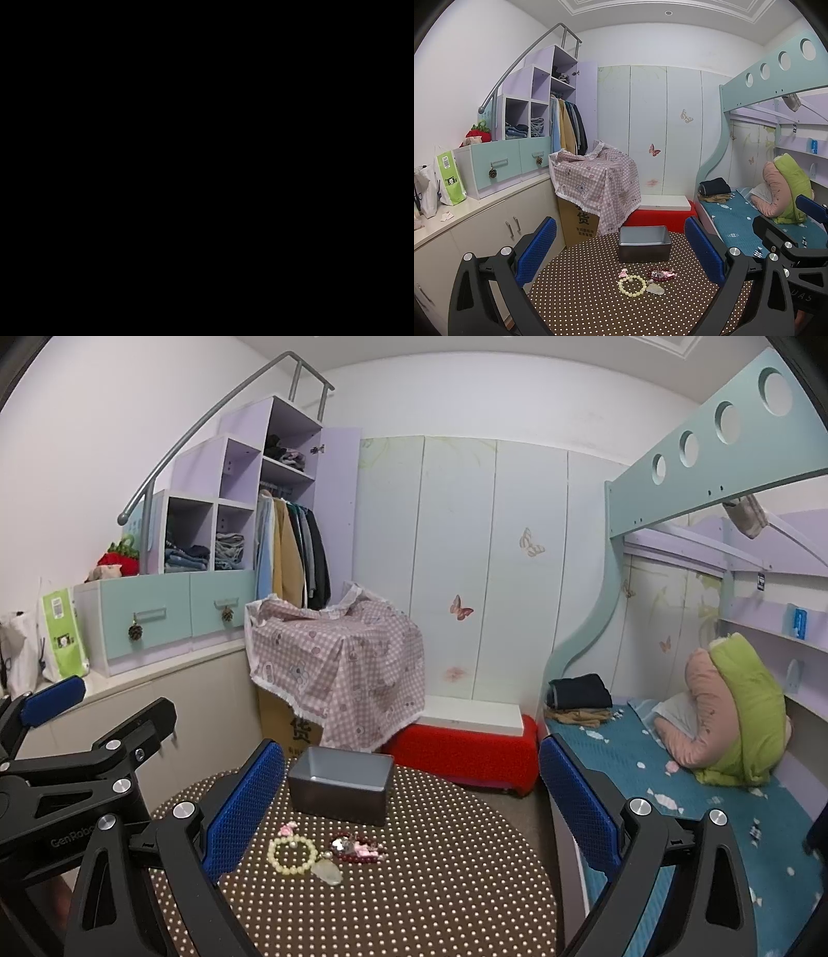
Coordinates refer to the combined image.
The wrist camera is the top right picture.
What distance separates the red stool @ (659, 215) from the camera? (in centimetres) 147.7
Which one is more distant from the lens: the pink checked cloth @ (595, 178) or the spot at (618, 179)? spot at (618, 179)
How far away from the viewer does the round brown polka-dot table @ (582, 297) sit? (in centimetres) 27.8
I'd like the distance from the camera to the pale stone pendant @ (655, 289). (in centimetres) 29.7
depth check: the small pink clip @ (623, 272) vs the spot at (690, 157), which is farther spot at (690, 157)
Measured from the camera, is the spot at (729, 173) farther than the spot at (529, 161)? yep
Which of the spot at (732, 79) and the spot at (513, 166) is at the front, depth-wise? spot at (513, 166)
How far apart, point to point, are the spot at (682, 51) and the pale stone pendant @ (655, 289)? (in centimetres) 212.8
